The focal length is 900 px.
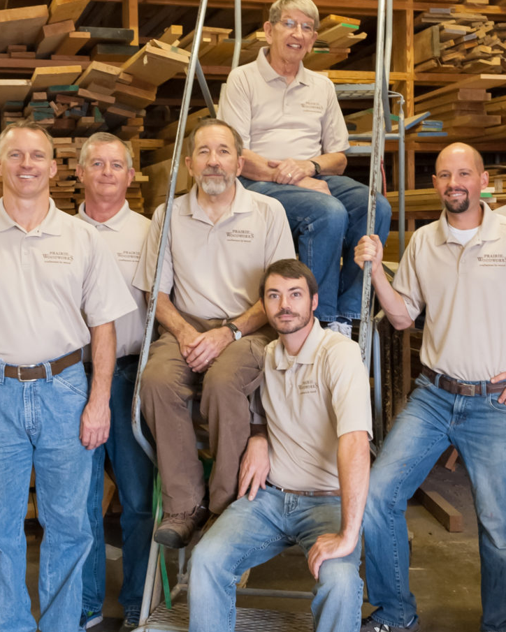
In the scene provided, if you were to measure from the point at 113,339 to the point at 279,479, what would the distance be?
0.82 m

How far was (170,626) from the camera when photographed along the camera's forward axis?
10.6 feet

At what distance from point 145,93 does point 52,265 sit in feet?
6.88

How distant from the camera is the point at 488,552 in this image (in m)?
3.39

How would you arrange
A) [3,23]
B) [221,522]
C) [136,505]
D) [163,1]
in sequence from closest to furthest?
[221,522], [136,505], [3,23], [163,1]

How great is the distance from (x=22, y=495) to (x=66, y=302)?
73 centimetres

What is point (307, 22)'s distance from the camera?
3864mm

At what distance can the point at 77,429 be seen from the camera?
339 centimetres

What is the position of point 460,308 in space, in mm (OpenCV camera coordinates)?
(783, -29, 3382)

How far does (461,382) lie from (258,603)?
1466 mm

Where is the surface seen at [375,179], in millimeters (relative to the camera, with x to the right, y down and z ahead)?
(468, -520, 3423)

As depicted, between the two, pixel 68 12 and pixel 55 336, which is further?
pixel 68 12

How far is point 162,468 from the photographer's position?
3285 millimetres

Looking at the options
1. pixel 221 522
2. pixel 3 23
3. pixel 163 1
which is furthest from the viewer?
pixel 163 1

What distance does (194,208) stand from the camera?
349cm

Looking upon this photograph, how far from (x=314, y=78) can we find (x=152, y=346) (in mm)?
1480

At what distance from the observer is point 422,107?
650 cm

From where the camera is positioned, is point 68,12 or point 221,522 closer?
point 221,522

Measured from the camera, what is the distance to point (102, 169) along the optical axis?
3663 mm

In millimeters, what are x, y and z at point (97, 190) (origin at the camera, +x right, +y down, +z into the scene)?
(-632, -510, 3694)

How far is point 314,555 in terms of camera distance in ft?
9.36

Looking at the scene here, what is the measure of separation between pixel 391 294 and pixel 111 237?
117cm
